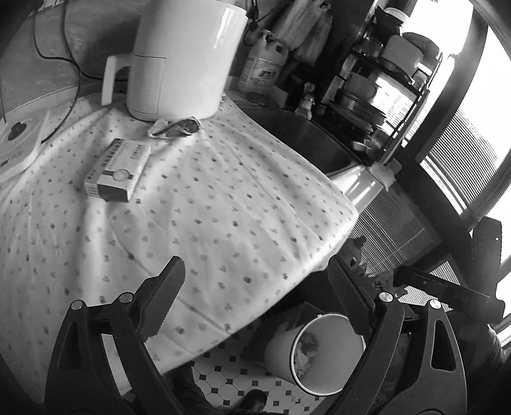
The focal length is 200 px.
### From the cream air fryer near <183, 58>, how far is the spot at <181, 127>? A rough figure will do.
13 cm

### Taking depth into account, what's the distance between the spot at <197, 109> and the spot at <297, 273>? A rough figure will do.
34 cm

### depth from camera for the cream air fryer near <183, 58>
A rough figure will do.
24 cm

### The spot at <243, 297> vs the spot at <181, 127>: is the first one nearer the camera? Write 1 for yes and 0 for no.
1

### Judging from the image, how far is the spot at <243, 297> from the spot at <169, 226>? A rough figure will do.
11 cm

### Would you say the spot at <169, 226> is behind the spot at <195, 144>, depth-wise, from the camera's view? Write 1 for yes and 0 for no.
0

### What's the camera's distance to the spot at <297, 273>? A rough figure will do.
23 cm

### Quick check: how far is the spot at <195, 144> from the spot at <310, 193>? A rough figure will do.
21 cm

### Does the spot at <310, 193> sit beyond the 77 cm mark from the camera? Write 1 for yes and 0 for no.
0

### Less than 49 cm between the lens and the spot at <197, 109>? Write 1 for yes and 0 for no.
1

